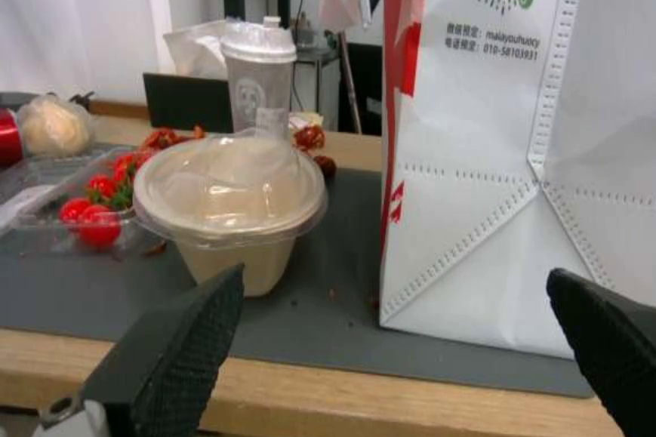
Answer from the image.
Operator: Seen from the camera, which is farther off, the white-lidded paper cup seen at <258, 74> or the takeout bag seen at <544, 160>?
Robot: the white-lidded paper cup
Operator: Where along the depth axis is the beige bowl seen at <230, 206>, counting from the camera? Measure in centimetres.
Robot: 27.8 centimetres
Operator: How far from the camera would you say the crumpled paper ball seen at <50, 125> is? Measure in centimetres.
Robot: 53.1 centimetres
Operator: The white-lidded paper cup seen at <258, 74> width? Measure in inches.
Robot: 3.0 inches
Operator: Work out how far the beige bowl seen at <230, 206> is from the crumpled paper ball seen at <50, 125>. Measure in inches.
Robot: 17.9 inches
